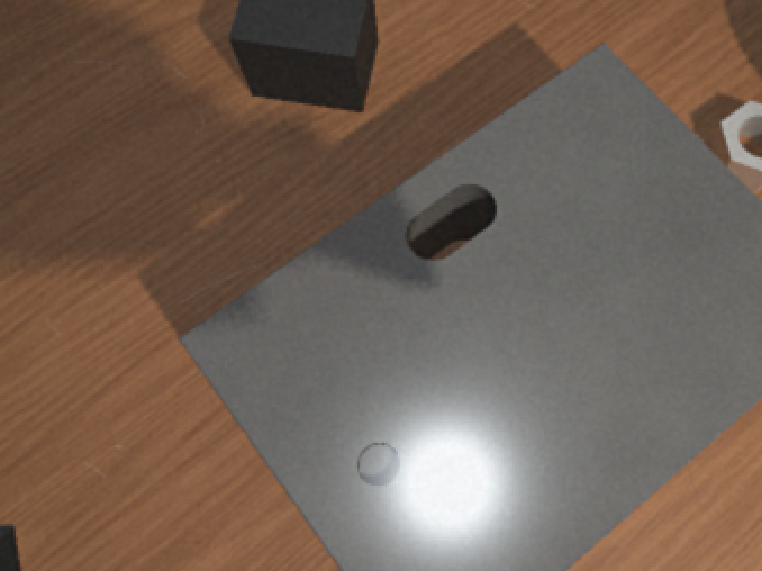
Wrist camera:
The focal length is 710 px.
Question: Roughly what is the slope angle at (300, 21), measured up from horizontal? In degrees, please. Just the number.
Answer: 0

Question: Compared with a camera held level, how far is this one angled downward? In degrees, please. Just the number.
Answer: 71

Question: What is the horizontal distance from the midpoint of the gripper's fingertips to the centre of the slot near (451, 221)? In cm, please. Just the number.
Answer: 9

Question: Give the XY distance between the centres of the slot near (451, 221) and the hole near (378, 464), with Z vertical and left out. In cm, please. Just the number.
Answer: 7

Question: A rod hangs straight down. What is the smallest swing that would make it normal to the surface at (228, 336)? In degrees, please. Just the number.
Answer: 0

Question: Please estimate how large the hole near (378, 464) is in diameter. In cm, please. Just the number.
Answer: 1

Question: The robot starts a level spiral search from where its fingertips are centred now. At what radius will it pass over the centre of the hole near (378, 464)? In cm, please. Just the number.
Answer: 2

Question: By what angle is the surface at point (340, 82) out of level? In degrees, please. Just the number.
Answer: 90

